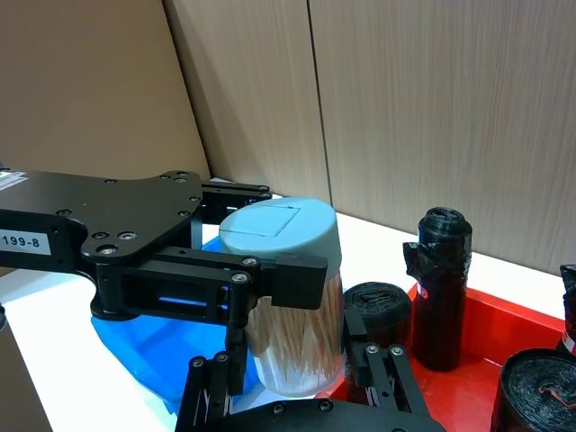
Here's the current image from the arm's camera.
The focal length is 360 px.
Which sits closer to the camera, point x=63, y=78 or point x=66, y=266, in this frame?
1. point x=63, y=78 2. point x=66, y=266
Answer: 2
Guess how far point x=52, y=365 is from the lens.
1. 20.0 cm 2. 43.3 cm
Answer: 2
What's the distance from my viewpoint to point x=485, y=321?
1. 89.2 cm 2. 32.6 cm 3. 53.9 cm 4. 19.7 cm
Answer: 2
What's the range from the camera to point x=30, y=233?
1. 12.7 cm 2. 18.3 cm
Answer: 1
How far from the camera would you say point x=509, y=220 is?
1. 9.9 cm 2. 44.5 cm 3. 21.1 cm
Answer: 2
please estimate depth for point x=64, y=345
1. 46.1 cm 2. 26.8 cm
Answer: 1
